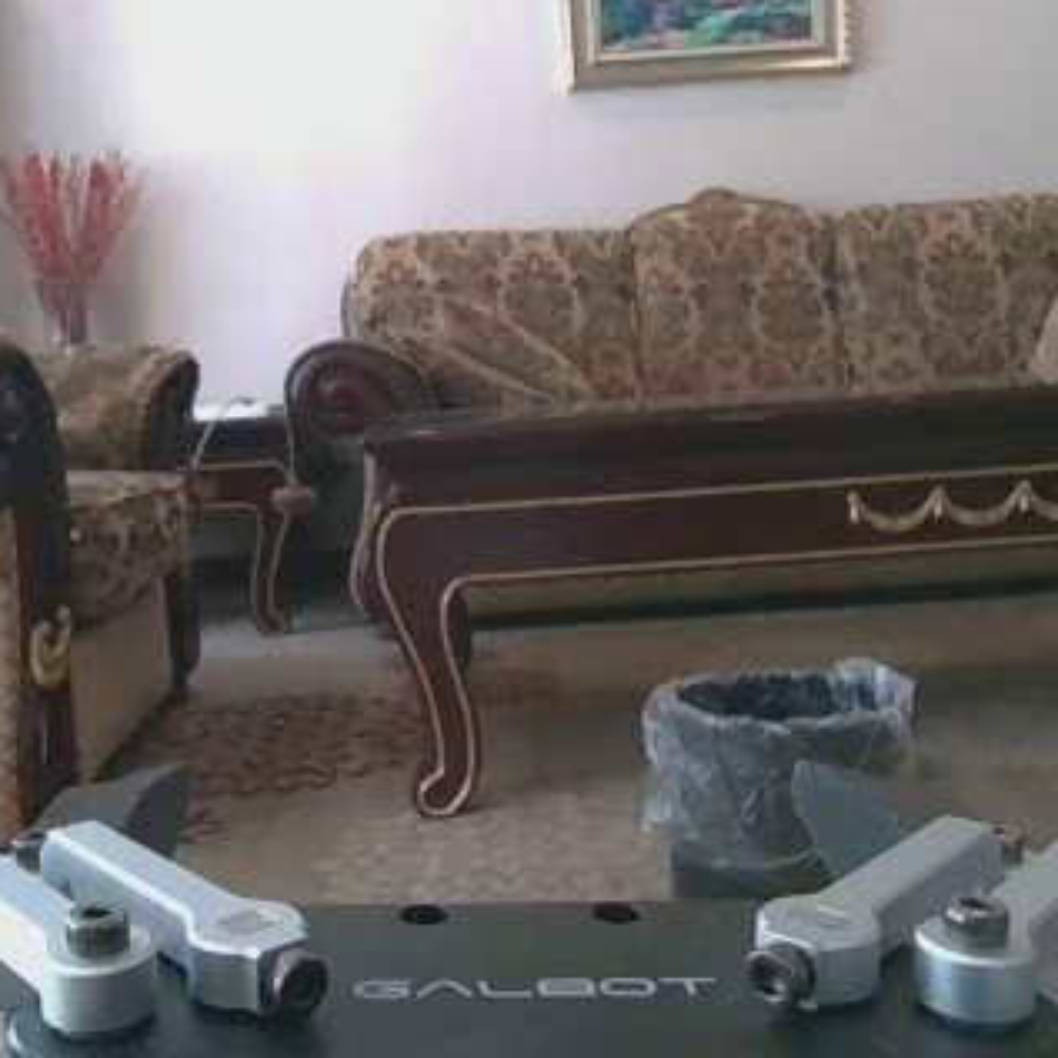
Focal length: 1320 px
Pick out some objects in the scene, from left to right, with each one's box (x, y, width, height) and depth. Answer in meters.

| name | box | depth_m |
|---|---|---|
| wooden side table | [190, 407, 124, 227] | 2.914 |
| trash can with bag | [641, 657, 277, 241] | 1.136 |

